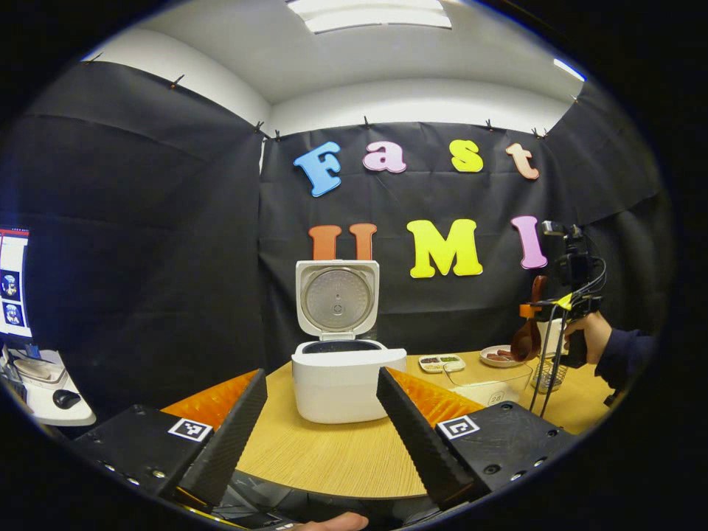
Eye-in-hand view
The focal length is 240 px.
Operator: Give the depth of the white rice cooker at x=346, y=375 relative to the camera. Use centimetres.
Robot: Depth: 37.0 cm.
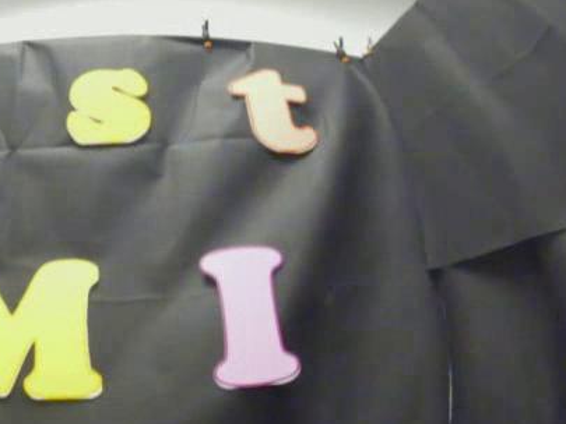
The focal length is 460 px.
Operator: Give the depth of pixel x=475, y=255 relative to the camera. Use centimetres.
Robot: Depth: 87.9 cm.
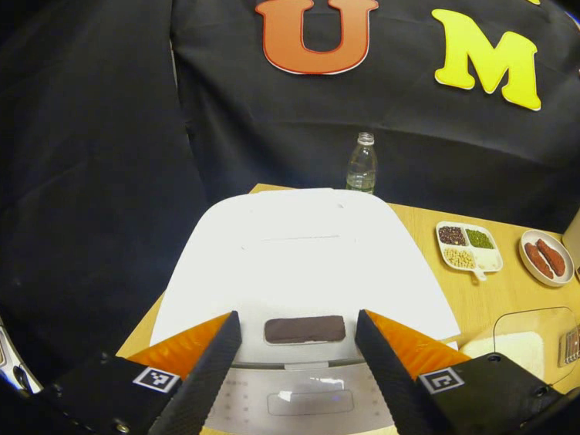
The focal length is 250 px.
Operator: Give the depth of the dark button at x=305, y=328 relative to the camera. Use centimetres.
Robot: Depth: 15.4 cm.
